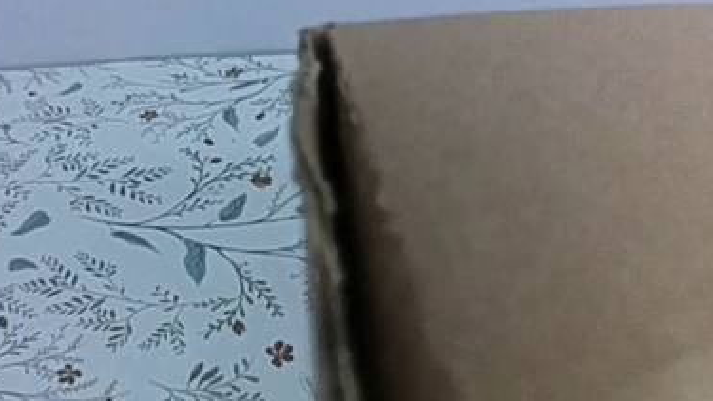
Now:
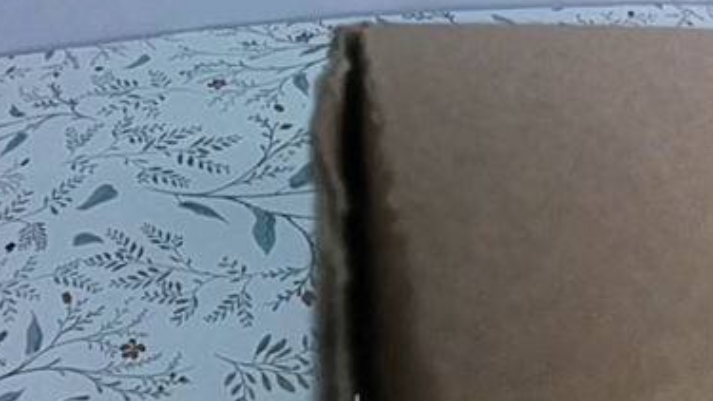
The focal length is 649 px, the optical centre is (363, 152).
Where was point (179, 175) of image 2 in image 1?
[112, 205]
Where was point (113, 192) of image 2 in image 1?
[46, 219]
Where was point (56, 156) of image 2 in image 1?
out of view
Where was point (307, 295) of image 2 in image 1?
[237, 325]
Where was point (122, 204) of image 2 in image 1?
[56, 231]
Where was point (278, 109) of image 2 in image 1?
[208, 142]
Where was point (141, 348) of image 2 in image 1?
[77, 374]
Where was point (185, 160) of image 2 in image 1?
[117, 190]
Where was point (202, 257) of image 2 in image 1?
[135, 286]
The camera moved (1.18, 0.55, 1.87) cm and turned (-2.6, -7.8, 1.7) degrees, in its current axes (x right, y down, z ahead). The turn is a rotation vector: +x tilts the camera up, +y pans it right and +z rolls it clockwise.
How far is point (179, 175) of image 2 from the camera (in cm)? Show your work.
In image 1: (112, 205)
Lens distortion: too large to triangulate
Estimated depth ≈ 45.3 cm
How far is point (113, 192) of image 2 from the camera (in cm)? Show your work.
In image 1: (46, 219)
Lens distortion: too large to triangulate
Estimated depth ≈ 44.2 cm
